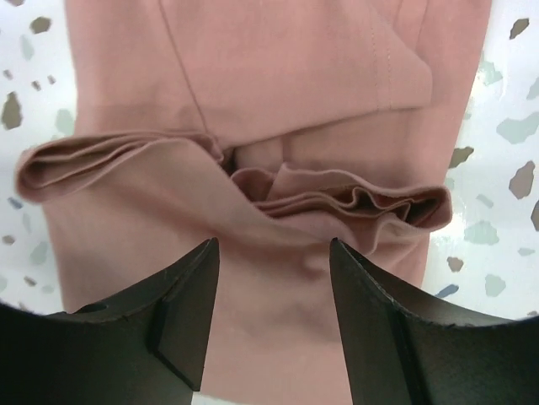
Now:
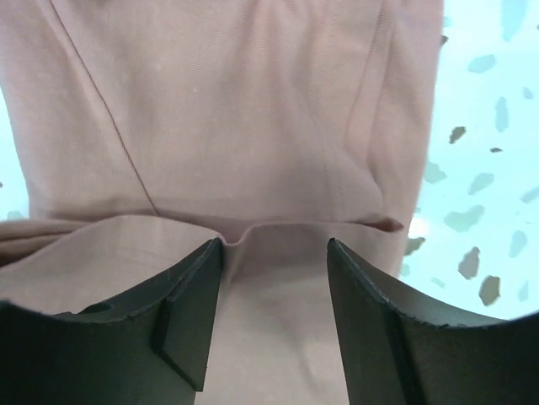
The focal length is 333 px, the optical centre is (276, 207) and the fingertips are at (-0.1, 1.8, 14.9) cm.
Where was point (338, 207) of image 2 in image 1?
[383, 85]
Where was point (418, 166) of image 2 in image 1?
[472, 62]
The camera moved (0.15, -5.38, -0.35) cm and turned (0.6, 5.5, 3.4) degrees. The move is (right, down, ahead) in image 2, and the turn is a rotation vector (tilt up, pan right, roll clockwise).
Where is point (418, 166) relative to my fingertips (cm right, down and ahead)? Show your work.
Match in image 1: (472, 62)
Lens distortion: small
Without the rotation = (472, 62) rotated by (-0.6, -5.5, -3.4) degrees = (422, 63)
Shift in y = 63 - 166 = -103 px
Pixels from centre = 63 - 207 = -144 px
Depth = (focal length * move down - pixels from centre * move ahead) / shift = (333 * (-5.38) - (-144) * (-0.35)) / (-103) = (-1791.54 - 50.4) / (-103) = -1841.94 / (-103) = 17.9 cm
Right of the camera = (x - centre x) * depth / focal length = (418 - 276) * 17.9 / 333 = 7.6 cm
Down from the camera = (y - centre y) * depth / focal length = (166 - 207) * 17.9 / 333 = -2.2 cm
Offset = (right, down, depth) - fingertips = (7.6, -2.2, 17.9) - (-0.1, 1.8, 14.9) = (7.7, -4.0, 3.0) cm
Between the fingers? no
